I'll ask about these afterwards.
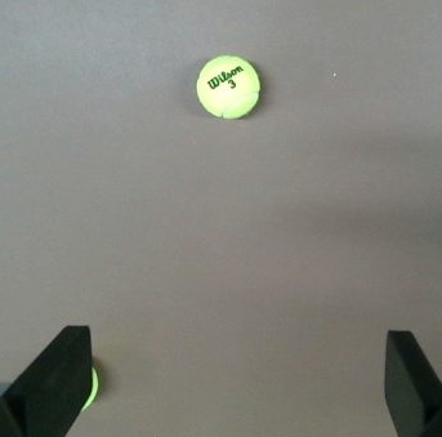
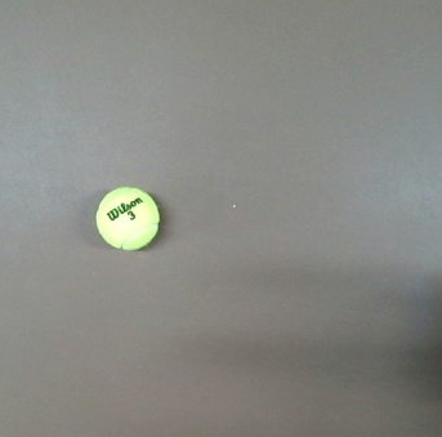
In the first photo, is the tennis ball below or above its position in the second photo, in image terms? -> above
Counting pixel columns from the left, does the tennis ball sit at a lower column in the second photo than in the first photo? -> yes
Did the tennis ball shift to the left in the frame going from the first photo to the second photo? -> yes
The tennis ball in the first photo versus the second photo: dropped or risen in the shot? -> risen
